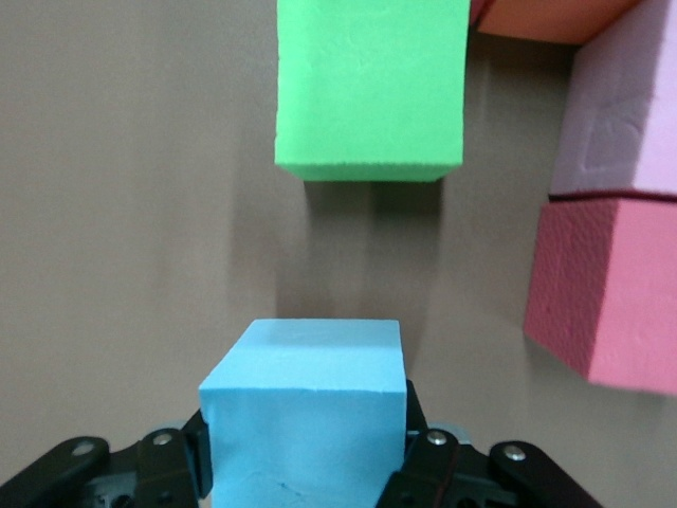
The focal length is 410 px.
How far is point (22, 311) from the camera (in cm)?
20.6
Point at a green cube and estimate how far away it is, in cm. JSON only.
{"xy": [372, 69], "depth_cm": 12.4}
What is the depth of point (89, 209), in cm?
19.7
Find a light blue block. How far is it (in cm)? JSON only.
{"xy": [304, 401], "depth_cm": 11.3}
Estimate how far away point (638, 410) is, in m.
0.191
